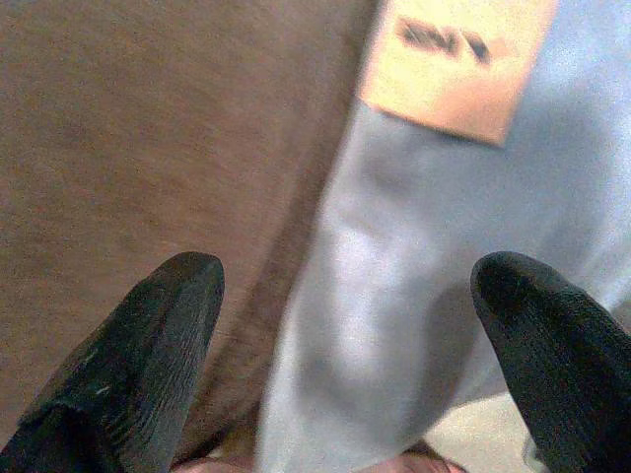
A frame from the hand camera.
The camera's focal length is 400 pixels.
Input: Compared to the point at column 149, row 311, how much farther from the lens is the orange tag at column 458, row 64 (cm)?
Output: ~4.1 centimetres
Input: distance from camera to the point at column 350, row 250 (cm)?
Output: ~13.5 centimetres
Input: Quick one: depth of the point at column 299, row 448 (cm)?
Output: ~14.2 centimetres
